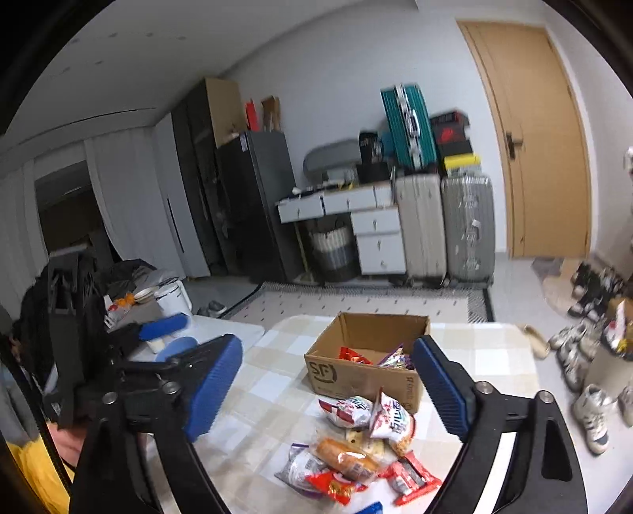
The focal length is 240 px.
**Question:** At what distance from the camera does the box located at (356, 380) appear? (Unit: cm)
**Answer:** ~41.3 cm

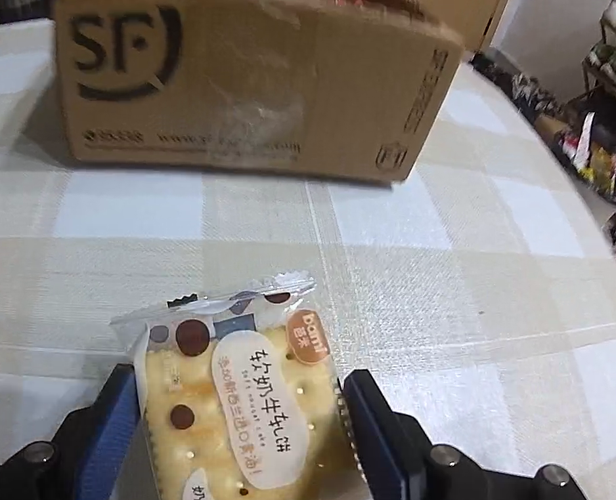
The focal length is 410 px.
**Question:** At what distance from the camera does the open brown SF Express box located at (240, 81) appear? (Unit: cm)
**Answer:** ~20.4 cm

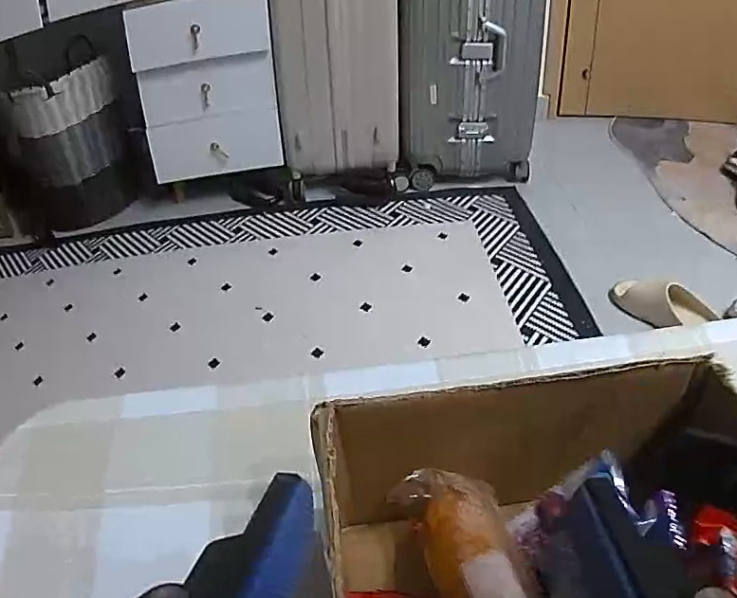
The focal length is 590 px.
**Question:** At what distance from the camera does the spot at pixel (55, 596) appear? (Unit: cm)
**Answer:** ~29.3 cm

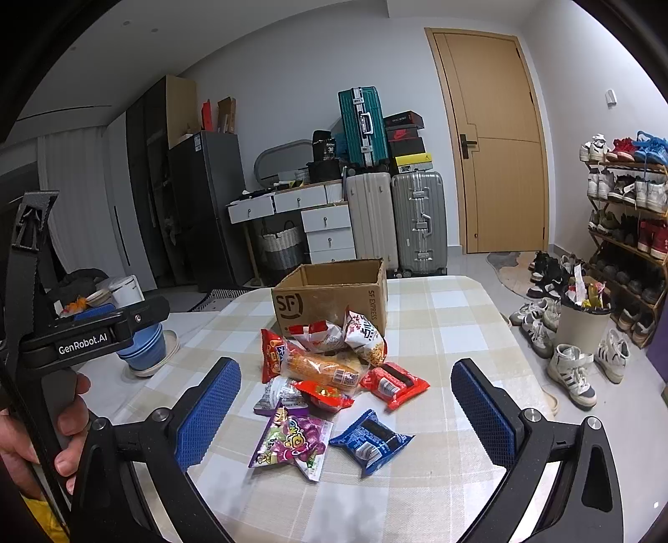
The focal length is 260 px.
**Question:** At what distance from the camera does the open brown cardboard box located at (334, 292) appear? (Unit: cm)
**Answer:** ~47.1 cm

